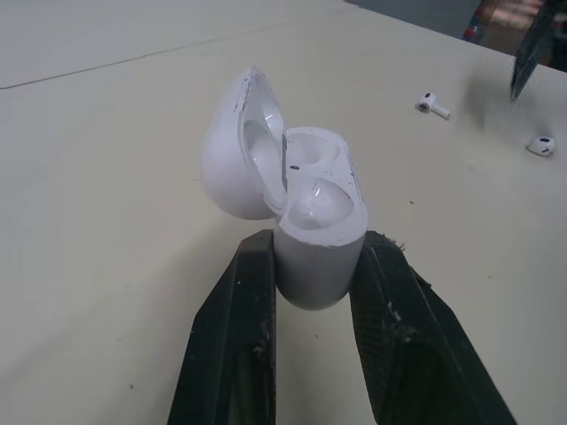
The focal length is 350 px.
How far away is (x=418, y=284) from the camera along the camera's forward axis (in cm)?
6.9

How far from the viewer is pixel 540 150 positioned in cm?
27.3

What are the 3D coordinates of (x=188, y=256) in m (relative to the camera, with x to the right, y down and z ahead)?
(-0.038, 0.017, 0.137)

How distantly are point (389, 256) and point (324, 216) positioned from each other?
16 mm

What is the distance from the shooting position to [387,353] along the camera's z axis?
0.209 feet

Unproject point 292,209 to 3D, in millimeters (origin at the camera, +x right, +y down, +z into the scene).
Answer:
(2, -1, 77)

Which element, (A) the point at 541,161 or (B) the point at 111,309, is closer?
(B) the point at 111,309

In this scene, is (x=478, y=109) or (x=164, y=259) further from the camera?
(x=478, y=109)

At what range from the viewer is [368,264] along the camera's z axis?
74mm

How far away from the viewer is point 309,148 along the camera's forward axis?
9.7 cm

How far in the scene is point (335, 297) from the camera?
8.3 centimetres

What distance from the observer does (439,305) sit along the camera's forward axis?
0.216ft

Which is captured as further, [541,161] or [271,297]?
[541,161]

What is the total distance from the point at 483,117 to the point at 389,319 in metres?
0.311

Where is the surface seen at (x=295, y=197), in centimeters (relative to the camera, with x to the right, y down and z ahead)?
(0.3, -0.4, 7.9)

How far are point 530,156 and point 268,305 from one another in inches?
11.48

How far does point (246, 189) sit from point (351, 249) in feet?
0.083

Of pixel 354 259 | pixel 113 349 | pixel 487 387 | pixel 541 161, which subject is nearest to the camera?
pixel 487 387

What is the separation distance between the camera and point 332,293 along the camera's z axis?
81mm

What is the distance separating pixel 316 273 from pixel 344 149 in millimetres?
40

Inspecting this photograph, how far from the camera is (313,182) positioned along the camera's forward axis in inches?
3.26

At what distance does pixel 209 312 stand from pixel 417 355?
38mm

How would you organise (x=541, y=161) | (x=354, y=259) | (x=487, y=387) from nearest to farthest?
(x=487, y=387)
(x=354, y=259)
(x=541, y=161)
